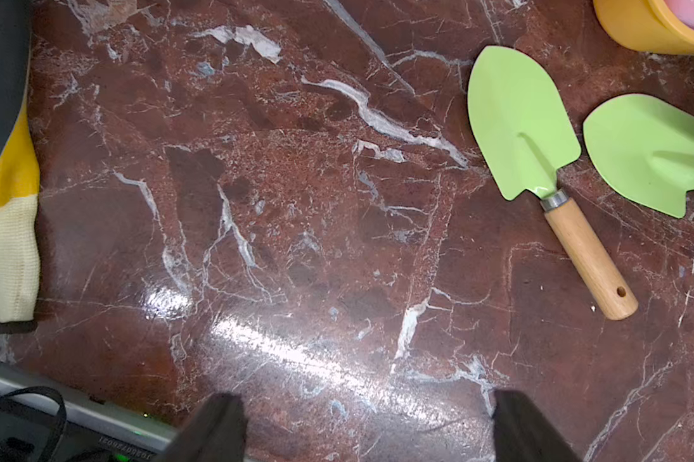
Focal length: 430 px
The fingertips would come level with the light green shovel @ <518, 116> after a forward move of 22 centimeters.
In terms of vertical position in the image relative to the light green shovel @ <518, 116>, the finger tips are further down.
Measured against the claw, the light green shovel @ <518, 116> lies right.
